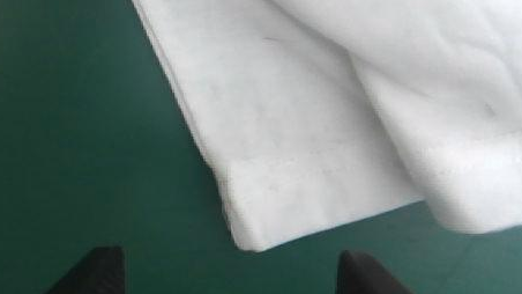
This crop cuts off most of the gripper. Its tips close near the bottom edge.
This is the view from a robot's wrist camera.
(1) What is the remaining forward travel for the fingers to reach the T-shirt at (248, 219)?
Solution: approximately 5.3 centimeters
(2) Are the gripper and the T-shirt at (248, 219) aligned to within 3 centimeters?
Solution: yep
